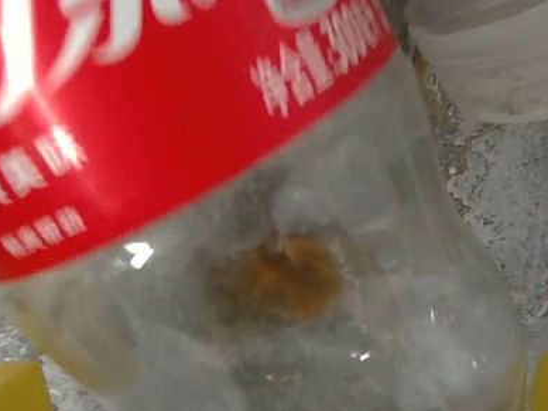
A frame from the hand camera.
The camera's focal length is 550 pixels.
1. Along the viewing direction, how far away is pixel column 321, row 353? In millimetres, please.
128mm
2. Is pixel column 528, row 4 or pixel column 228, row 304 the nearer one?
Pixel column 528, row 4
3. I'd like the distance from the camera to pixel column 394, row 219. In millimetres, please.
120mm
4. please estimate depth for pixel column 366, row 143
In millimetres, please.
112mm
